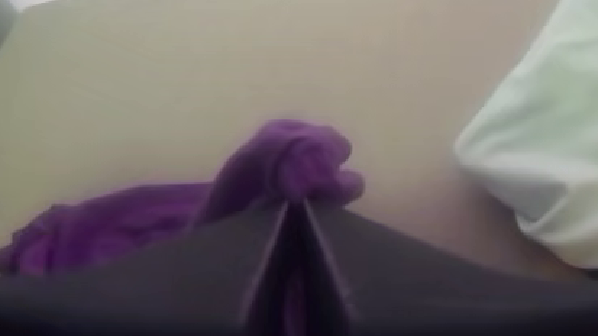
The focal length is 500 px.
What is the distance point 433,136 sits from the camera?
358 mm

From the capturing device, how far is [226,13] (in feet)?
1.74

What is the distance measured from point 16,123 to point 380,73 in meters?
0.54

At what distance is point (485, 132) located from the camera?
0.968 feet

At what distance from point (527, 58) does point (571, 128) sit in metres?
0.06

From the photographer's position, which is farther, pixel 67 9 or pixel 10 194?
pixel 67 9

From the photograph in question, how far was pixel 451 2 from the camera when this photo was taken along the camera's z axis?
0.40 m

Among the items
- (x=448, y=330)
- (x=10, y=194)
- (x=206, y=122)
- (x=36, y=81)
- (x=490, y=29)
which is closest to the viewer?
(x=448, y=330)

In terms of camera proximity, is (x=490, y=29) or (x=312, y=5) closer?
(x=490, y=29)

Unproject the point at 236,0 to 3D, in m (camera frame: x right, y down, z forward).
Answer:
(-0.071, -0.186, 0.533)

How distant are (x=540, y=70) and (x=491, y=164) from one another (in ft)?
0.21

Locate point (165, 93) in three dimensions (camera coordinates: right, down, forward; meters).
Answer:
(-0.143, -0.077, 0.516)

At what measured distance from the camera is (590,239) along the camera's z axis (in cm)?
23.6

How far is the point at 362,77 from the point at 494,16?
0.12m

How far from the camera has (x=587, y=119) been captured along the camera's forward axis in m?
0.25

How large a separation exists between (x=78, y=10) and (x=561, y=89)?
0.71 m

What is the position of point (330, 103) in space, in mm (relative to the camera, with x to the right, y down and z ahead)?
(27, -54, 414)

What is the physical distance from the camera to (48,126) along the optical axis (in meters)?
0.60

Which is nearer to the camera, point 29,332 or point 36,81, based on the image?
point 29,332

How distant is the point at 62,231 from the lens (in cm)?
42.7

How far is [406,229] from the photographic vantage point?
0.34m

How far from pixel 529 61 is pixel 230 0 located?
36.1 cm

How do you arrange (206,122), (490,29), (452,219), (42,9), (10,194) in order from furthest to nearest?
1. (42,9)
2. (10,194)
3. (206,122)
4. (490,29)
5. (452,219)
